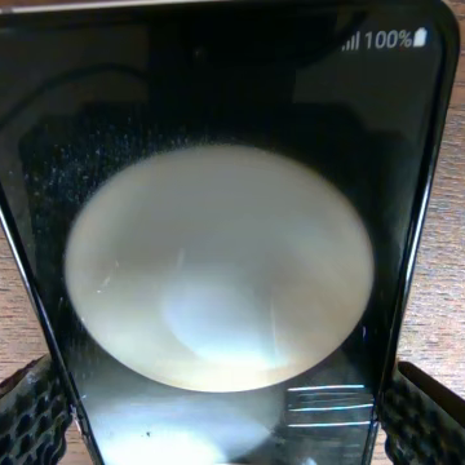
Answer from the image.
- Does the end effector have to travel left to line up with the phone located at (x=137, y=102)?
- yes
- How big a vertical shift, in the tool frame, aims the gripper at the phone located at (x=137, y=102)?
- 6.2 centimeters up
